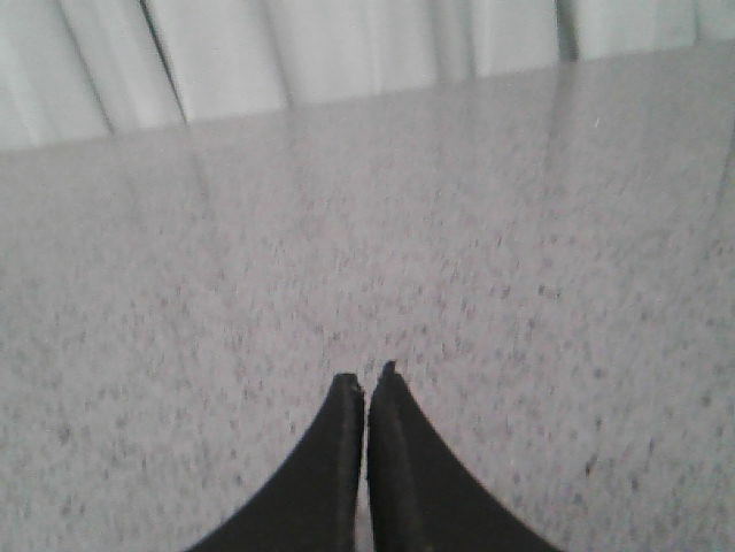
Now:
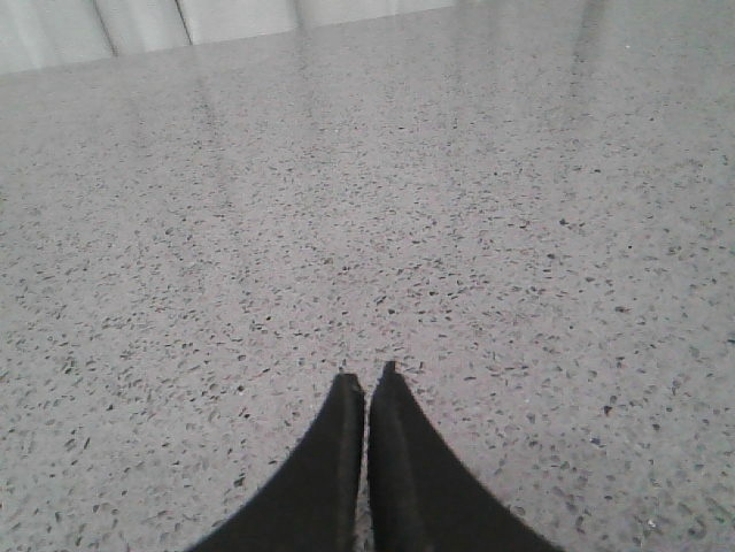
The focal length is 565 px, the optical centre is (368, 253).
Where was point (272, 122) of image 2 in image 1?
[264, 195]
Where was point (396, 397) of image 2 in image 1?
on the gripper
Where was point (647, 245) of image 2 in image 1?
[621, 311]
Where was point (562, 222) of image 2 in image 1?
[540, 290]
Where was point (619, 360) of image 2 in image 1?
[598, 421]
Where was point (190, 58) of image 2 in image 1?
[185, 135]
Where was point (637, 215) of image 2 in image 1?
[610, 282]
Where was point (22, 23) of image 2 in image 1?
[24, 103]
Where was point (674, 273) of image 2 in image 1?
[647, 338]
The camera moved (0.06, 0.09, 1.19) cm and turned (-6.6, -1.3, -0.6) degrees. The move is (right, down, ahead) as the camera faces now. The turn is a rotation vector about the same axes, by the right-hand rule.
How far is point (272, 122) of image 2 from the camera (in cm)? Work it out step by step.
Match in image 1: (264, 195)
Lens distortion: small
Without the rotation = (264, 195) rotated by (6.6, 1.3, 0.6) degrees = (276, 127)
Disparity in y = 127 - 122 = 5 px, too small to triangulate
Estimated depth ≈ 35.8 cm
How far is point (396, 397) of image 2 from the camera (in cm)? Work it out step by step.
Match in image 1: it moves with the camera, so can't triangulate
Estimated depth ≈ 10.1 cm
